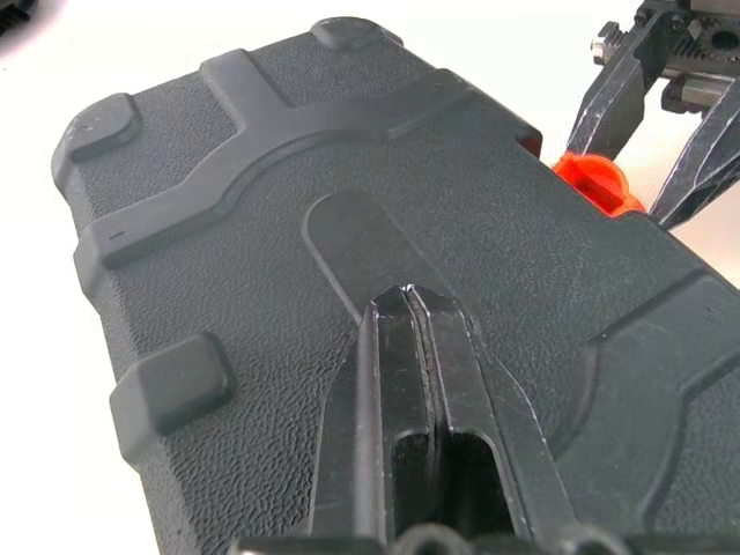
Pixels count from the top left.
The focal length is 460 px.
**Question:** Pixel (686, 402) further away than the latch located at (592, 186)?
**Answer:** No.

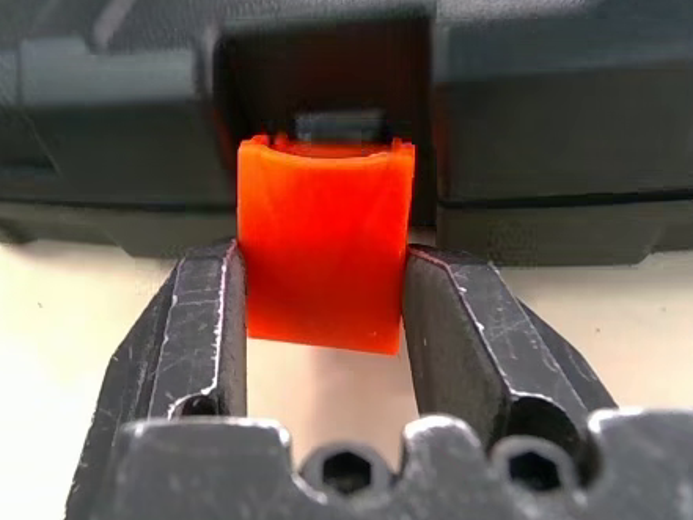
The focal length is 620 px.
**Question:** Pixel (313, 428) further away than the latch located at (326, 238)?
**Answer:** Yes.

